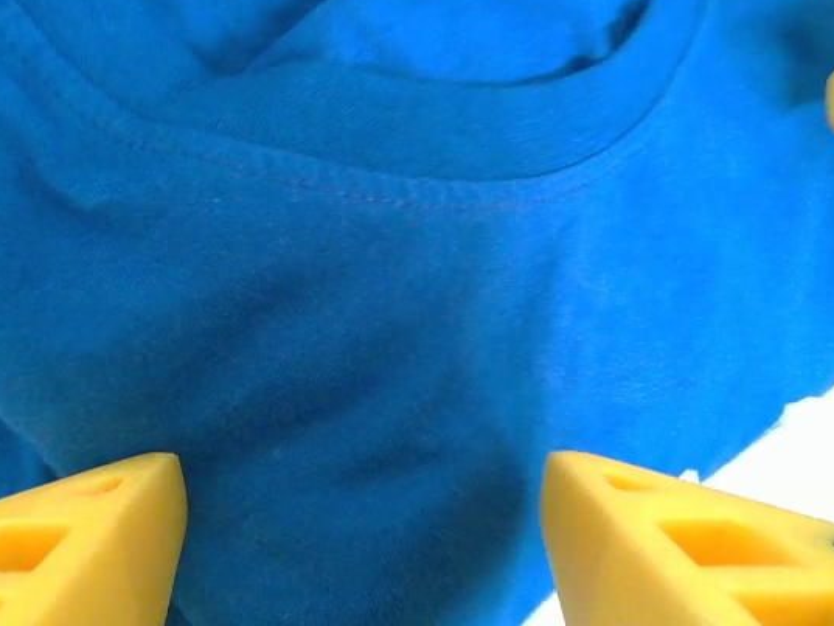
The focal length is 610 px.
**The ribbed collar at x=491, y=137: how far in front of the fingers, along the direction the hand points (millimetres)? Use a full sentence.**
The gripper's remaining advance to be level with the ribbed collar at x=491, y=137 is 44mm.

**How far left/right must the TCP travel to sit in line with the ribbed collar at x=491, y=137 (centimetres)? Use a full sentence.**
The off-center distance of the ribbed collar at x=491, y=137 from the gripper centerline is 2.4cm to the right.

